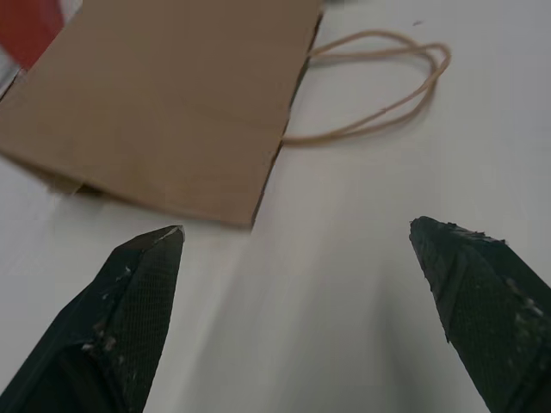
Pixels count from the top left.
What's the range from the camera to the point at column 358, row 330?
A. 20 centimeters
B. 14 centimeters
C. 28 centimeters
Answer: B.
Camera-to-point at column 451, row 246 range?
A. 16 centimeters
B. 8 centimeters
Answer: B.
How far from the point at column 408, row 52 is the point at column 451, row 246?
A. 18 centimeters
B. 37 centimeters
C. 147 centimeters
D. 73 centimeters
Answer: A.
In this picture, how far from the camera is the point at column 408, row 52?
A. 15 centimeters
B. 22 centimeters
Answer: B.
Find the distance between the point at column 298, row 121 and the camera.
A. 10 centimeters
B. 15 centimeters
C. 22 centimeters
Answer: C.
